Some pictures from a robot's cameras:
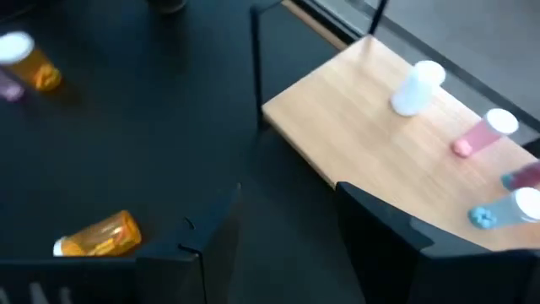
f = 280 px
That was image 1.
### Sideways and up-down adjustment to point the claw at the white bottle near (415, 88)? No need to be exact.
14 cm right, 1 cm up

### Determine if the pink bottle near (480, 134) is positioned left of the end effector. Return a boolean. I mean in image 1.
False

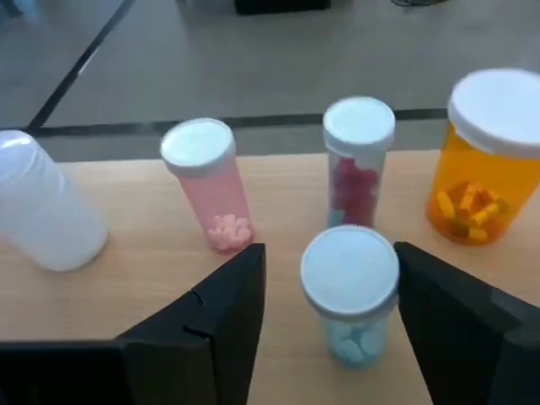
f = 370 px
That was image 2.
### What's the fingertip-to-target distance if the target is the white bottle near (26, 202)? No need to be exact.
12 cm

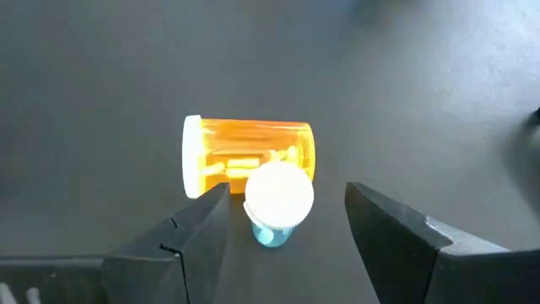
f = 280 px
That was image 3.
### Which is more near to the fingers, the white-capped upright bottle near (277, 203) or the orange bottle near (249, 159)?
The white-capped upright bottle

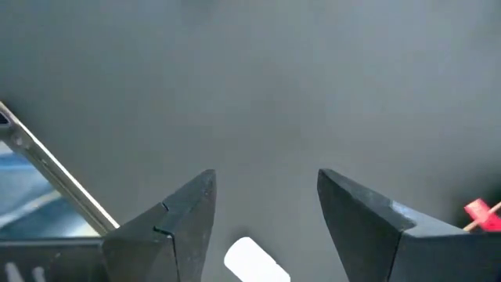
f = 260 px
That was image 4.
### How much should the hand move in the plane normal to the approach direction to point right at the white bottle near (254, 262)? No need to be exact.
1 cm left, 15 cm down

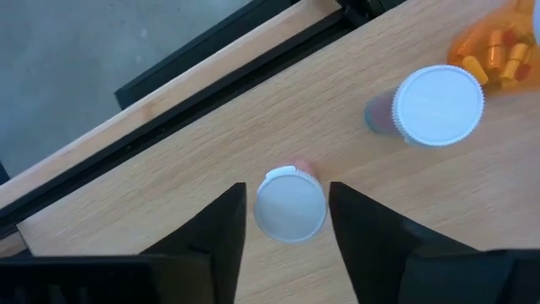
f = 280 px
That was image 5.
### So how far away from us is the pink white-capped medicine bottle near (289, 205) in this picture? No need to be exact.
10 cm

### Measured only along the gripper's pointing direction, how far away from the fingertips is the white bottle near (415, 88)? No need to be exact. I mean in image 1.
20 cm

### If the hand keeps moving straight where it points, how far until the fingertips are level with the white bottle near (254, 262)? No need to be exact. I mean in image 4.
10 cm

